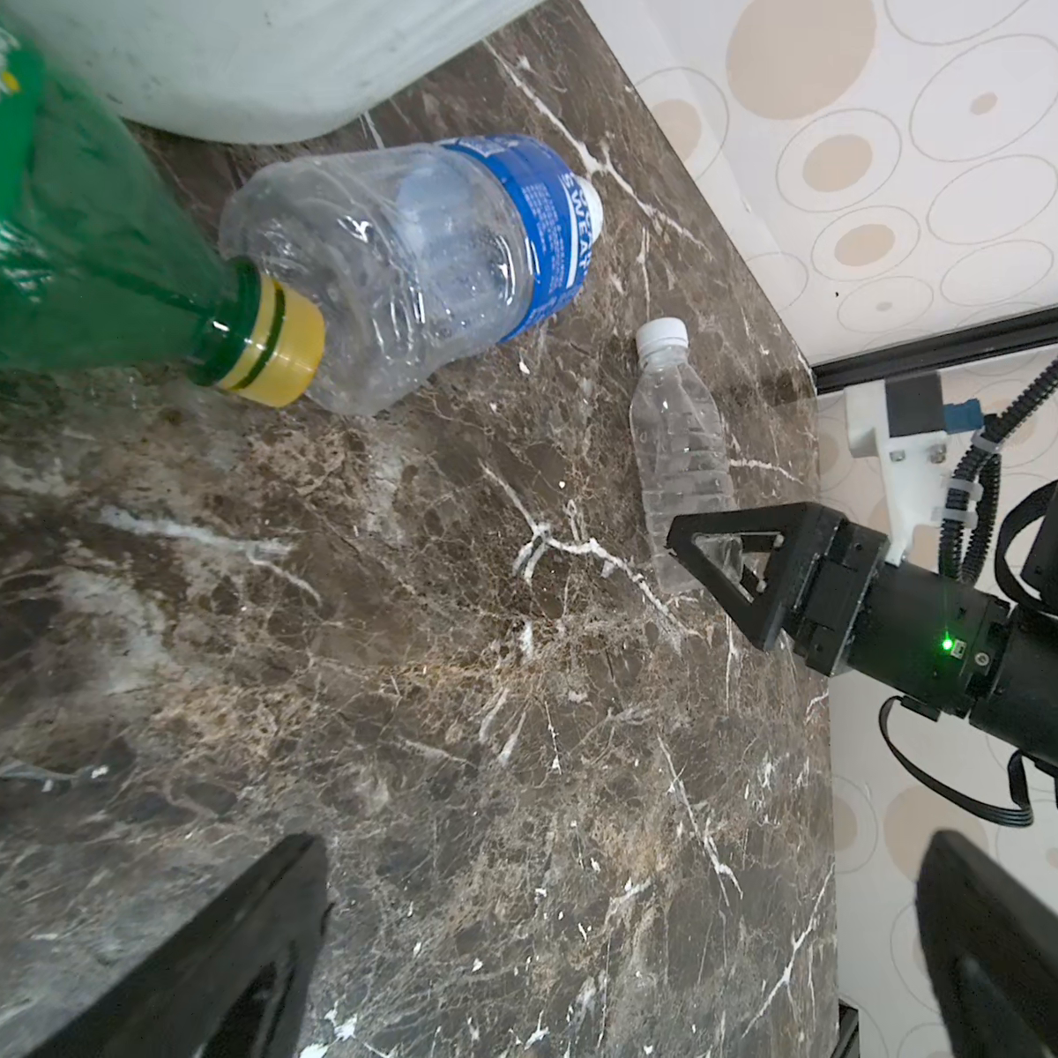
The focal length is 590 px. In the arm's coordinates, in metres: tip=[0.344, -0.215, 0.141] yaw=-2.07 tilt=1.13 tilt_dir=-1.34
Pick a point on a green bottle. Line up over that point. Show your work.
Green bottle: pixel (9, 210)
Where the gripper would land: (210, 780)
Gap right in the image ≈ -0.064 m
Gap up in the image ≈ 0.099 m
Image right, in the arm's axes = (cos(yaw), sin(yaw)) = (cos(-2.07), sin(-2.07)) = (-0.479, -0.878)
Image up, in the arm's axes = (-sin(yaw), cos(yaw)) = (0.878, -0.479)
Move = gap right × image right + gap up × image up = -0.064 × (-0.479, -0.878) + 0.099 × (0.878, -0.479) = (0.118, 0.009) m
Target = tip + move = (0.344, -0.215) + (0.118, 0.009) = (0.462, -0.206) m
Length of the move = √(0.118² + 0.009²) = 0.118 m
Lined up before moving (within 0.02 m)? 0.118 ≥ 0.02, so no
